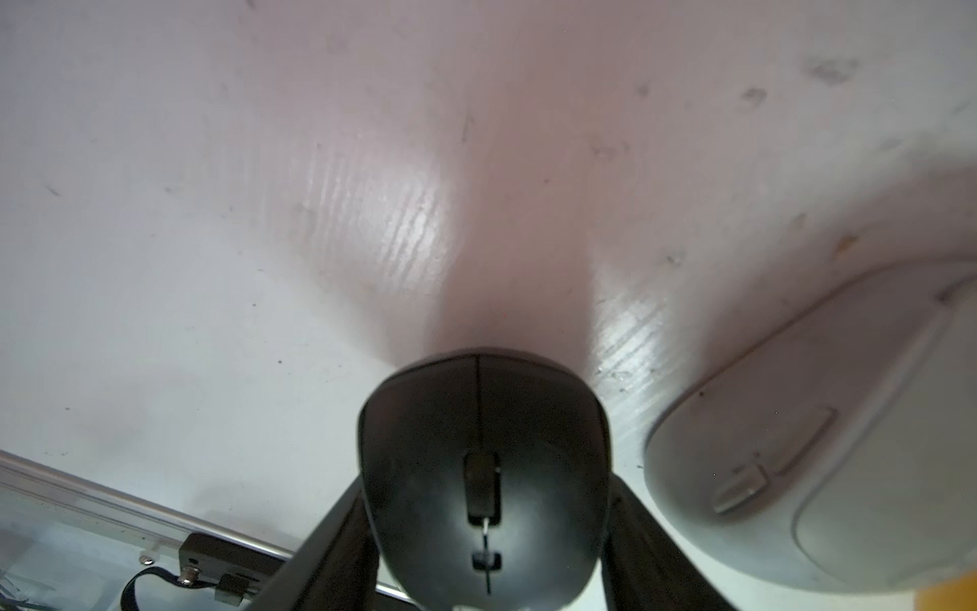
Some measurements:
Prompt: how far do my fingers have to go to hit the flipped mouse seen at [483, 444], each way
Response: 0.2 cm left / 3.0 cm up / 1.1 cm back

